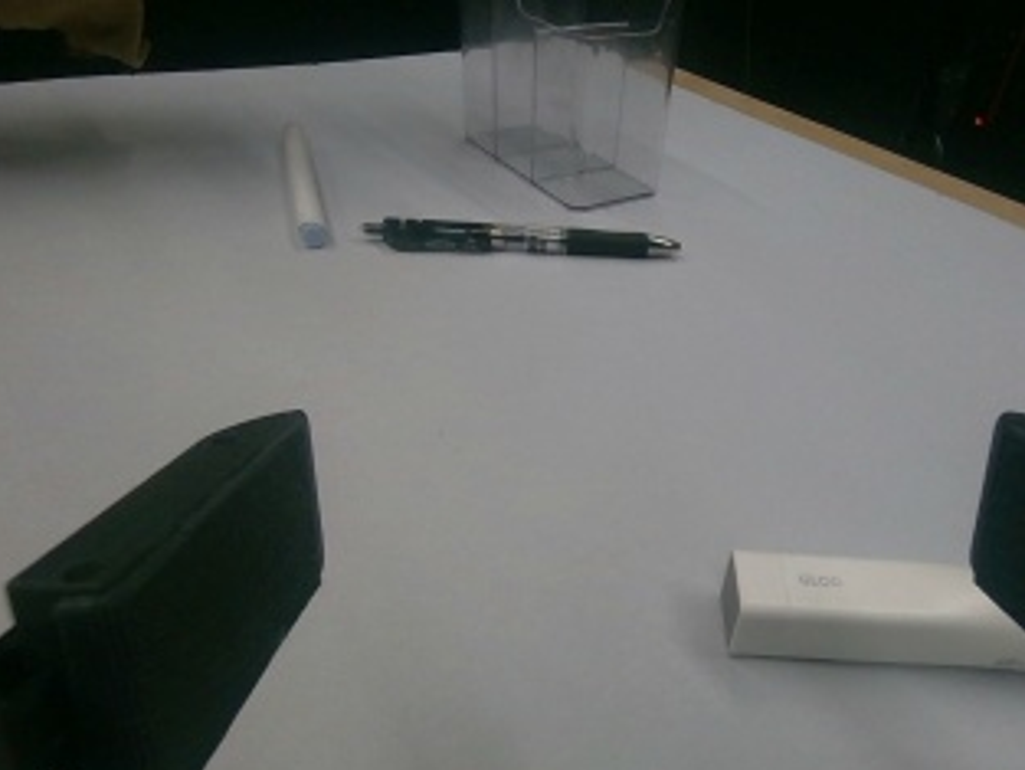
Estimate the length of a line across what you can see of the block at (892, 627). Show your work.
Real span ≈ 2.5 cm
Edges: (890, 665), (896, 560)
Span in pixels = √((896 − 890)² + (665 − 560)²) = 105 px
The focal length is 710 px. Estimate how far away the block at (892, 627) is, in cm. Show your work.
Distance = focal length × real span / span in pixels = 710 × 2.5 / 105 = 16.9 cm
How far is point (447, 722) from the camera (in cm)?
15.9
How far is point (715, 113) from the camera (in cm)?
53.7
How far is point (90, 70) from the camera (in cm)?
51.8
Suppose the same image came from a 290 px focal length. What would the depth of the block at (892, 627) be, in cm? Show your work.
Distance = focal length × real span / span in pixels = 290 × 2.5 / 105 = 6.9 cm
